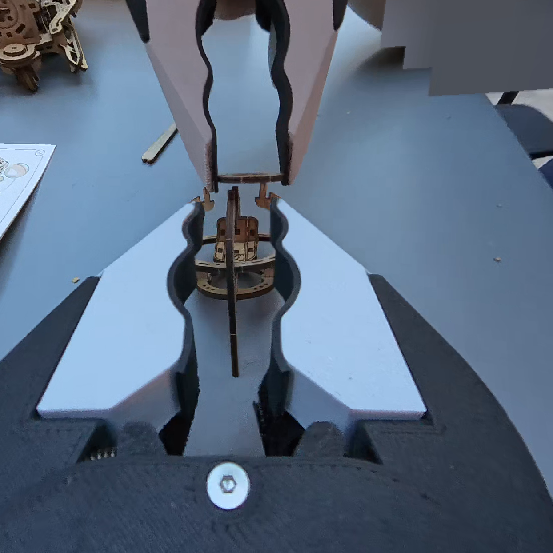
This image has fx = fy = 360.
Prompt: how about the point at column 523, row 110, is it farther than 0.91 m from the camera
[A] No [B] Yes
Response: [A]

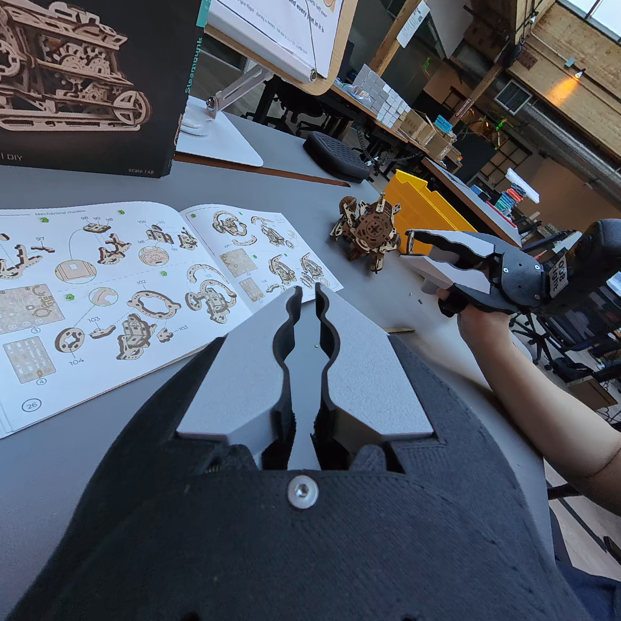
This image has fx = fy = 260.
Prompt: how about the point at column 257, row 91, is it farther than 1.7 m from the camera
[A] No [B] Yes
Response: [B]

